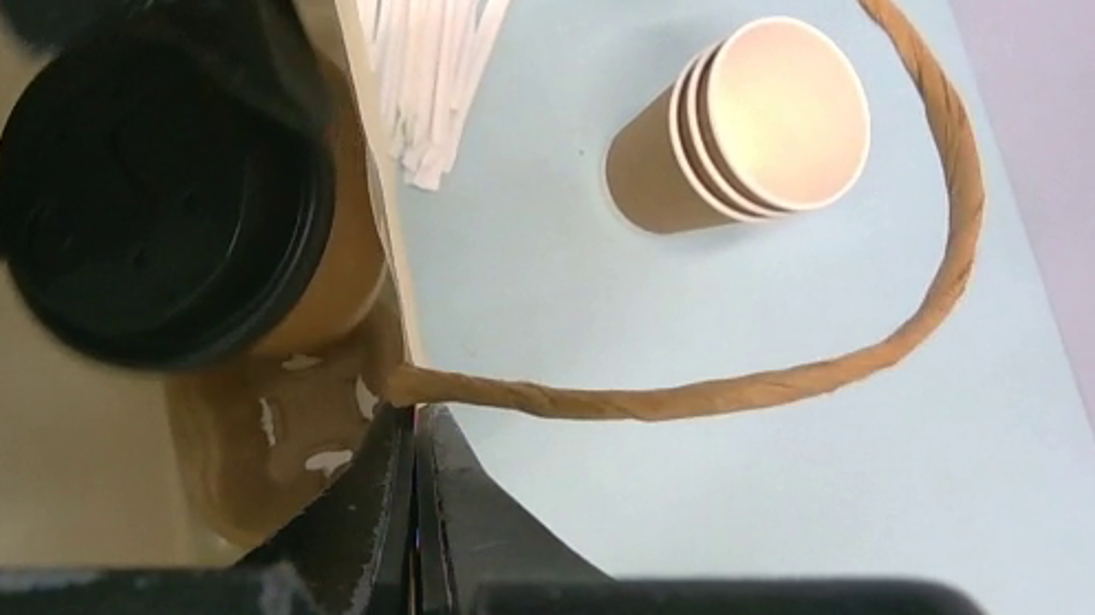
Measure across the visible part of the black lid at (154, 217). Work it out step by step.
Actual size ≈ 8.3 cm
Endpoints: (9, 124), (291, 305)
Size in the image = √((291 − 9)² + (305 − 124)²) = 335 px
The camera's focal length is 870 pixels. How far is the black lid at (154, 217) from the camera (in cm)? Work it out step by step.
Distance from the camera = focal length × actual size ÷ size in the image = 870 × 8.3 ÷ 335 = 21.6 cm
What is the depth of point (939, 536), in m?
0.523
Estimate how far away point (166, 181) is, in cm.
19.7
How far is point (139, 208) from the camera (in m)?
0.198
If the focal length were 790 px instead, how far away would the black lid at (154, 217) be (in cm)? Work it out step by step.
Distance from the camera = focal length × actual size ÷ size in the image = 790 × 8.3 ÷ 335 = 19.6 cm
